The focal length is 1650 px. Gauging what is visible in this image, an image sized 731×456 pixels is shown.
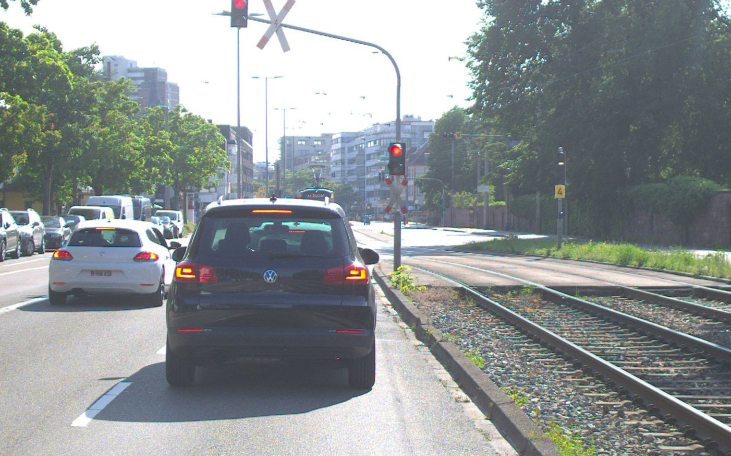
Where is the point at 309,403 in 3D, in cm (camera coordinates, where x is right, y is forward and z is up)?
(-44, 1290, -137)

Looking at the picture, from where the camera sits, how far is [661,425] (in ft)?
39.8

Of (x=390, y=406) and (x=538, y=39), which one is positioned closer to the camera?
(x=390, y=406)

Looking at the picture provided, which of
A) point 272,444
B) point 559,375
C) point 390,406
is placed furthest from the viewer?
point 559,375

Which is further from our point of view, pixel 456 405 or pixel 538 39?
pixel 538 39

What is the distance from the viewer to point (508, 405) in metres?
12.4

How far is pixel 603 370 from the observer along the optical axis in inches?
628

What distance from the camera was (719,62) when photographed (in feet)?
240

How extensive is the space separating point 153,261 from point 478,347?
29.3ft

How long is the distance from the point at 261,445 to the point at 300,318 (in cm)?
292

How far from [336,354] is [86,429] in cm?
282

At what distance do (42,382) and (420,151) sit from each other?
23.3 meters

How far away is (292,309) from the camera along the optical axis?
13522 mm

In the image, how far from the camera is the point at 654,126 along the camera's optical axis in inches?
2946

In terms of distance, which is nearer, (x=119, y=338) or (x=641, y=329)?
(x=119, y=338)

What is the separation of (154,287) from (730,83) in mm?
51751

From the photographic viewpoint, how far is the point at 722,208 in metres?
60.2

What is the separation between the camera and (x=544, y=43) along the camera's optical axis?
3121 inches

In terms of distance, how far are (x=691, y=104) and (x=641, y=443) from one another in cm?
6460

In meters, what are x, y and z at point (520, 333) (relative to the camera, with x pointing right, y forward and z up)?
(1.99, 21.11, -1.34)

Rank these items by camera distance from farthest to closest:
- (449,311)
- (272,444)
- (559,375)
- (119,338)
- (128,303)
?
(128,303), (449,311), (119,338), (559,375), (272,444)

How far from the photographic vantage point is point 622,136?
7550cm

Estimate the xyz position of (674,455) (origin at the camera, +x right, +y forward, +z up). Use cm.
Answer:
(201, 1073, -148)
